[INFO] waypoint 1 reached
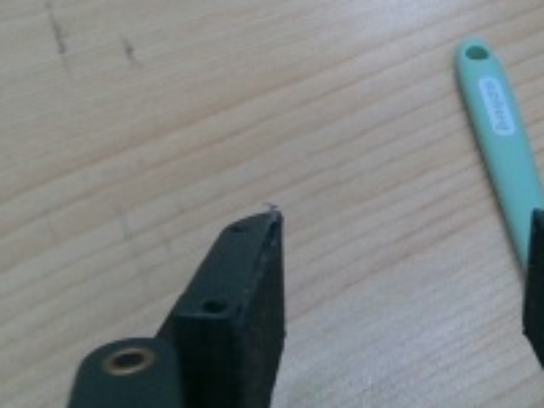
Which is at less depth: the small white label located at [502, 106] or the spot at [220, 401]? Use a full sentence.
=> The small white label located at [502, 106] and the spot at [220, 401] differ in depth, and the closer of them is the spot at [220, 401].
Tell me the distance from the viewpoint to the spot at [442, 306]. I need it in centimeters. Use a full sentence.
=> The range from the camera to the spot at [442, 306] is 15.0 centimeters.
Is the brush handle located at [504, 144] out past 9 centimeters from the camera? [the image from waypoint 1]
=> yep
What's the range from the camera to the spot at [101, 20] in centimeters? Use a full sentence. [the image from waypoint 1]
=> The camera depth at the spot at [101, 20] is 22.4 centimeters.
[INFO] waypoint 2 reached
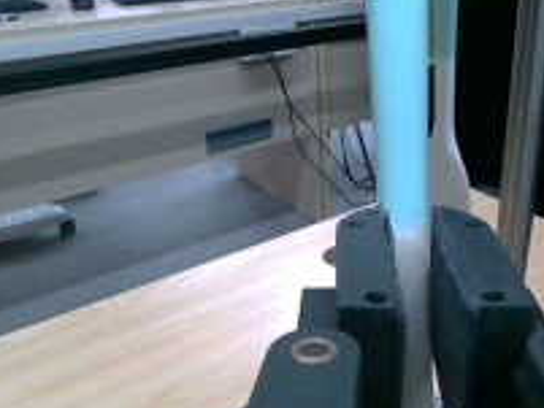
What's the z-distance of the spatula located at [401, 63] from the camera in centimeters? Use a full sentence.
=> Measured from the camera, the spatula located at [401, 63] is 9.6 centimeters away.
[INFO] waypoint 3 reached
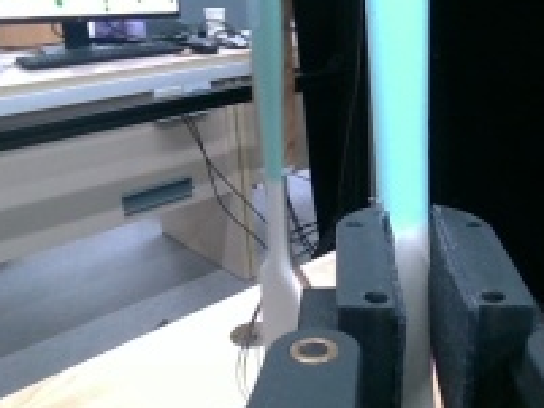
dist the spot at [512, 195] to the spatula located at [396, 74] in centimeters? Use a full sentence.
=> Measured in 3D, the distance from the spot at [512, 195] to the spatula located at [396, 74] is 118.4 centimeters.
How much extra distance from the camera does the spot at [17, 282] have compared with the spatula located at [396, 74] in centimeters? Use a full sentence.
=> How much farther the spot at [17, 282] is than the spatula located at [396, 74] from the camera: 195.4 centimeters.
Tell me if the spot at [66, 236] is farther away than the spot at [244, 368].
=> yep
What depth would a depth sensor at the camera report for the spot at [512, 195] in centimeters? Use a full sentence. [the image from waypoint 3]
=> From the lens, the spot at [512, 195] is about 117.9 centimeters away.
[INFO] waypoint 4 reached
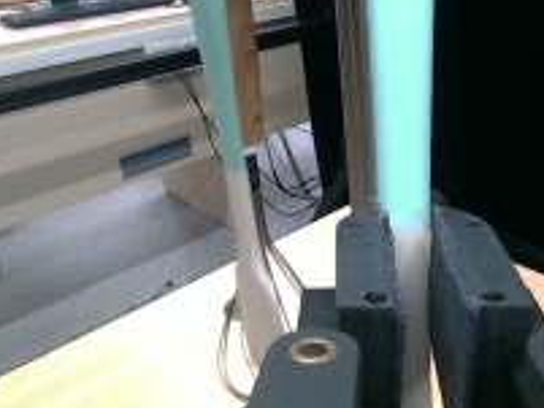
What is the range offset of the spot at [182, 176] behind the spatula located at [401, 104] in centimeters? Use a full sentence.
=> The camera's distance to the spot at [182, 176] is greater than its distance to the spatula located at [401, 104] by 204.8 centimeters.
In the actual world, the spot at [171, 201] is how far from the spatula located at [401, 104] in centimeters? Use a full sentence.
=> The 3D distance between the spot at [171, 201] and the spatula located at [401, 104] comes to 217.0 centimeters.
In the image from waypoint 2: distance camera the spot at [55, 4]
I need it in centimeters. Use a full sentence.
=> The distance from the camera to the spot at [55, 4] is 162.1 centimeters.
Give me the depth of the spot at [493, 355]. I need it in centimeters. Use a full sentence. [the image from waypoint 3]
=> The camera sees the spot at [493, 355] at a depth of 7.6 centimeters.
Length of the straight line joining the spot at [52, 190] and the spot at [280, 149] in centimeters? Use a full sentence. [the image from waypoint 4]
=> The distance from the spot at [52, 190] to the spot at [280, 149] is 75.8 centimeters.
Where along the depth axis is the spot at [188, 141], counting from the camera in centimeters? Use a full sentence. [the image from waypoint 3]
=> The camera is separated from the spot at [188, 141] by 169.9 centimeters.
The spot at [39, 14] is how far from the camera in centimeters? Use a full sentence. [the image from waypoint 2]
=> Along the camera's viewing axis, the spot at [39, 14] is 147.9 centimeters out.
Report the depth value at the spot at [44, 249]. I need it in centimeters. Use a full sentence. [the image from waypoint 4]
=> The distance from the camera to the spot at [44, 249] is 201.1 centimeters.
